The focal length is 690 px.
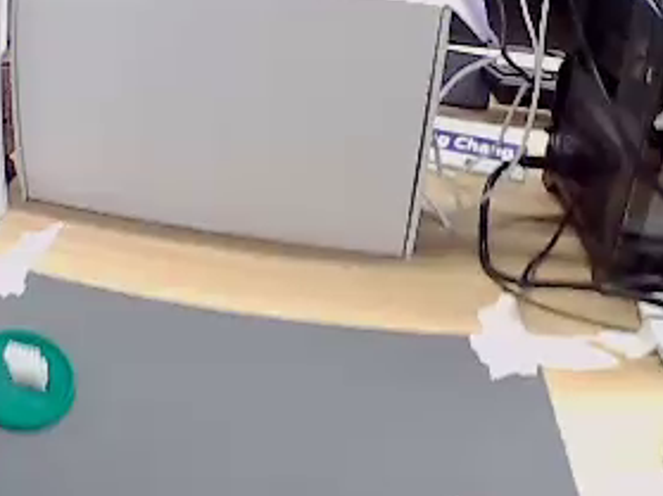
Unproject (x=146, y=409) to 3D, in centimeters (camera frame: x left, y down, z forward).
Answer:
(10.6, 9.3, 34.0)

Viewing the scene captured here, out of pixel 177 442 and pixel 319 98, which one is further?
pixel 319 98

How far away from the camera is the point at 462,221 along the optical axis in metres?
0.561

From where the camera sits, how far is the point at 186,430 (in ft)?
1.085

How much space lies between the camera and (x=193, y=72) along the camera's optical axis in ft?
1.451

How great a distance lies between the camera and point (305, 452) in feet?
1.077

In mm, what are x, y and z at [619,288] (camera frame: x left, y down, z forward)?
(-212, 35, 469)

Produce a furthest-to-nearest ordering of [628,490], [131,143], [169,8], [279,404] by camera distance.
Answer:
[131,143], [169,8], [279,404], [628,490]

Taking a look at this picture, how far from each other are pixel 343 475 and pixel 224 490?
0.202ft

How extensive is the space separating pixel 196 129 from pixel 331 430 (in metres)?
0.238

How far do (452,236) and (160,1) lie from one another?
0.964ft

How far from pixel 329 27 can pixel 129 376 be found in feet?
0.838

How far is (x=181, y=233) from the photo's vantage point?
51.2 centimetres

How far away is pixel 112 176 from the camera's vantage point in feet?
1.634

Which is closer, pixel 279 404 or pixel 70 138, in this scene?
pixel 279 404

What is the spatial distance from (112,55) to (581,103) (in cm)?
38.1

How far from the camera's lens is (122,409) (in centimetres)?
33.7

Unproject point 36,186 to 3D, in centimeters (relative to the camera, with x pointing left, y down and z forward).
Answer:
(26.2, -4.1, 51.5)

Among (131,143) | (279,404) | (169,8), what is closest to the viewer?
(279,404)

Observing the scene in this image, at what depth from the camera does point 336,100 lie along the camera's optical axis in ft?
1.459

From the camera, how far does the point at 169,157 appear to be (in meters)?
0.483

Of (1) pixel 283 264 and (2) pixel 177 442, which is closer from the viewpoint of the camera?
(2) pixel 177 442

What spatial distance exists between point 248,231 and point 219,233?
25mm
